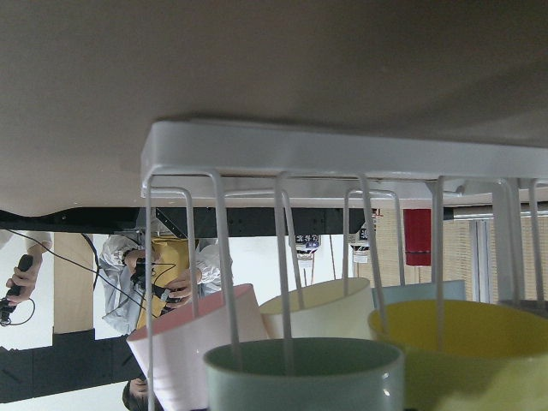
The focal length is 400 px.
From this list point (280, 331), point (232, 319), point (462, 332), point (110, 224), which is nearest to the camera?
point (232, 319)

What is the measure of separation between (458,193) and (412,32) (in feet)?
0.83

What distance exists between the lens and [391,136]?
0.15 m

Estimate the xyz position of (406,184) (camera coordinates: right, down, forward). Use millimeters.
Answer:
(103, -18, 310)

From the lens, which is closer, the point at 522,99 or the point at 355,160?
the point at 522,99

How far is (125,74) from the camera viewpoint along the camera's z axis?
0.09 metres

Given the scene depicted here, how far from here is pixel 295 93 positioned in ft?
0.33

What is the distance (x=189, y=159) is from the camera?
0.12 metres

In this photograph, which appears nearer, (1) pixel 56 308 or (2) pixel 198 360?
(2) pixel 198 360

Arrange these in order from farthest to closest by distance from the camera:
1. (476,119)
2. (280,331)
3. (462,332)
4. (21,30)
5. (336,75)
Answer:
(280,331), (462,332), (476,119), (336,75), (21,30)

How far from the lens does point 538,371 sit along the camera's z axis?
0.13 metres

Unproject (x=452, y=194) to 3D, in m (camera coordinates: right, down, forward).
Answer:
(0.132, -0.010, 0.294)

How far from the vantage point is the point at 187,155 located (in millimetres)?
124

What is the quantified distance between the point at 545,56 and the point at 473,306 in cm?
13.8

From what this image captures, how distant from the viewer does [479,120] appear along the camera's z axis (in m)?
0.13

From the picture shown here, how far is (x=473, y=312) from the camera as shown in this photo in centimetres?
18.7

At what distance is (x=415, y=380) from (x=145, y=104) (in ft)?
0.42

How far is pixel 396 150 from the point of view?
0.15 meters

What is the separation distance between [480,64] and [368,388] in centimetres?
9.1

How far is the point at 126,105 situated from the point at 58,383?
45.85 inches

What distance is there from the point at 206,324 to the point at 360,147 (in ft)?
0.38

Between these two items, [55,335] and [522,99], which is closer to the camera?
[522,99]

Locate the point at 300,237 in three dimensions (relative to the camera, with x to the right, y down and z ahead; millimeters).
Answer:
(50, 58, 773)
